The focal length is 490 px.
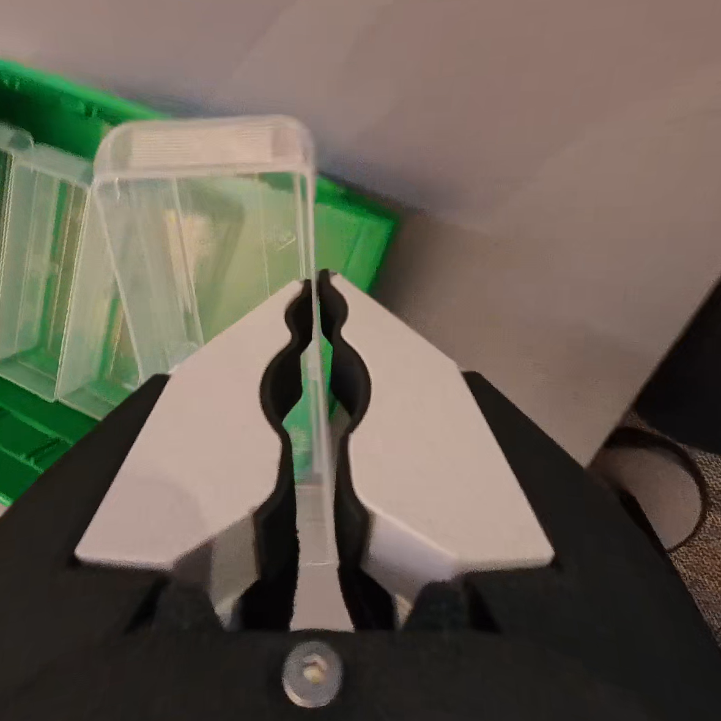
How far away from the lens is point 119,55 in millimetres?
276

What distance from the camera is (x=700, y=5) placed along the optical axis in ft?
0.71

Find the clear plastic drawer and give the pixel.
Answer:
(212, 227)

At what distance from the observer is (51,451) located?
0.943 feet

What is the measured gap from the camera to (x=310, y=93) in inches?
10.25

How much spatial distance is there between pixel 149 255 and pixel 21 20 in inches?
11.19

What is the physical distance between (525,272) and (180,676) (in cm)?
24.9

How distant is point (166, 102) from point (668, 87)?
0.26m

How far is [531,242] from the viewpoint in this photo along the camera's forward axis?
0.847 feet

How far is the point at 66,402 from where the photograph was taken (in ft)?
0.98

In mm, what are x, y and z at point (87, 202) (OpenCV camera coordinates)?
(-156, -91, 260)

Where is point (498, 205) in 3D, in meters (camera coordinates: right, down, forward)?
(0.069, -0.082, 0.257)

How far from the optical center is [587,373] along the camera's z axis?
0.27 metres

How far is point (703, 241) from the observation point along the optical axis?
0.24 meters
